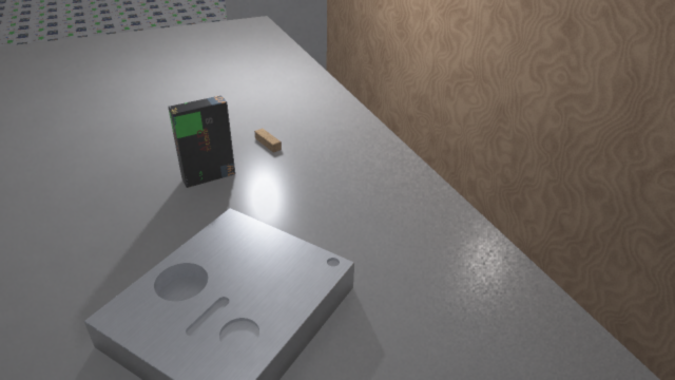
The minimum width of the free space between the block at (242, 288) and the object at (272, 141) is 18.6 centimetres.
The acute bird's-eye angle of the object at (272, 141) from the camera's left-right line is 51 deg.
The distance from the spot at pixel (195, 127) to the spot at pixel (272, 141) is 14.3 centimetres.
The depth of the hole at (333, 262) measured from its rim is 0.4 centimetres.
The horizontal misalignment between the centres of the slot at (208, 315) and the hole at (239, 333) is 3.7 centimetres.
